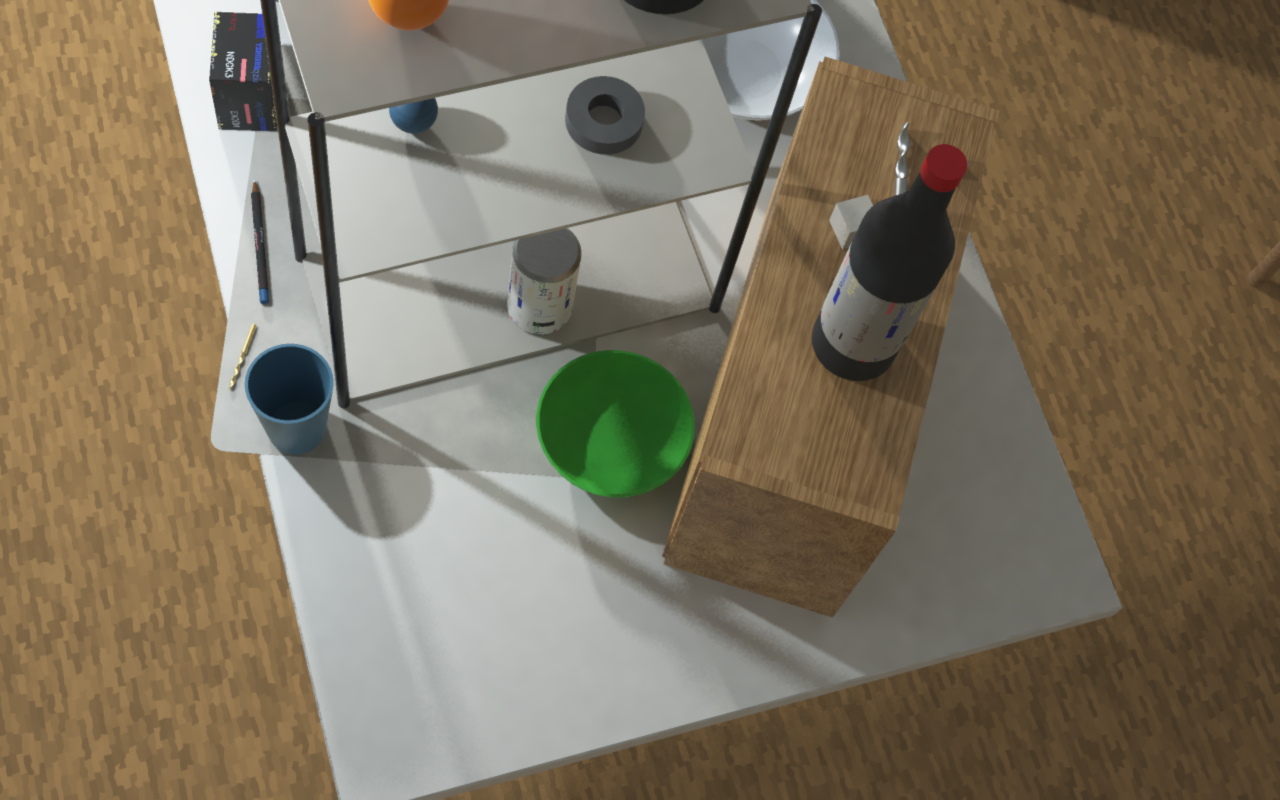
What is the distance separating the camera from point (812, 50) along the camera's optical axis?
1955 mm

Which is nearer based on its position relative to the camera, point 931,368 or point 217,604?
point 931,368

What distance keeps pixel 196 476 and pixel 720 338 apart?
980mm

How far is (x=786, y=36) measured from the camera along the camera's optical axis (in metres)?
1.971

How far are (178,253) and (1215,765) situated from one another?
5.415 ft

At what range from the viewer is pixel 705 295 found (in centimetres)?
183.7

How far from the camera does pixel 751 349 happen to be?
5.066 feet

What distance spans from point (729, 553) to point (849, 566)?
4.65 inches

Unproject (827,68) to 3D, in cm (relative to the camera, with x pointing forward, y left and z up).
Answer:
(166.9, -17.5, 30.9)

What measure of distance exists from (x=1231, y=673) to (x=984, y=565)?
37.84 inches

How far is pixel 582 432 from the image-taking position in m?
1.763

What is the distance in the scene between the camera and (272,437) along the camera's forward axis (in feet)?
5.539

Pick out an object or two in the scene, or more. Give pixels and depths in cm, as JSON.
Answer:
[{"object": "cup", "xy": [291, 395], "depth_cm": 173.0}]

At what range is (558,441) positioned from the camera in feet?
5.728

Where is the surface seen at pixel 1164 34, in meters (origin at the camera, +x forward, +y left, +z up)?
(2.988, -0.876, 0.610)

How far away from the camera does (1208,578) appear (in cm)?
260.1

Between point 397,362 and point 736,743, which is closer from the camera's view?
point 397,362

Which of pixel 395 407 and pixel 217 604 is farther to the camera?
pixel 217 604
